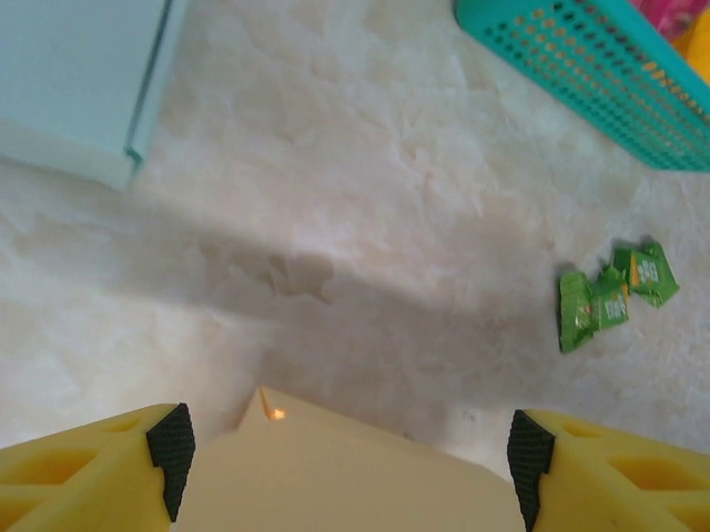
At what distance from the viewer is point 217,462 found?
0.218 m

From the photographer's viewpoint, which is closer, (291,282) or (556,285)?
(291,282)

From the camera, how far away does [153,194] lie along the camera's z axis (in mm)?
207

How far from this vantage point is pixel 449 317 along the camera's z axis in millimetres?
300

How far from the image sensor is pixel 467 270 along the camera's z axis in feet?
1.010

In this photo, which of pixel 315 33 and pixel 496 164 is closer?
pixel 315 33

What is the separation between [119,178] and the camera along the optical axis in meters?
0.189

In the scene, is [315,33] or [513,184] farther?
[513,184]

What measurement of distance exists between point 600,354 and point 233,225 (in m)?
0.344

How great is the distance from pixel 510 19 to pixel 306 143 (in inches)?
5.95

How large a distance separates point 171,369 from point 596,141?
0.389 meters

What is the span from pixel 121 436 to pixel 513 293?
305 mm

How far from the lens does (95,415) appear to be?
0.195 metres

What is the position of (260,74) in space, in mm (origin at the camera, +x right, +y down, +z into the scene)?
(-47, -105, 233)

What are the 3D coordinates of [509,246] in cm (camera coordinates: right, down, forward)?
(12.3, -1.7, 33.0)

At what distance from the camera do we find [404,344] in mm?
281

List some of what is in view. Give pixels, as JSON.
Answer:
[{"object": "raised panel", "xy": [345, 476]}]

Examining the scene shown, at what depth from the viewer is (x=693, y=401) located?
0.478 meters
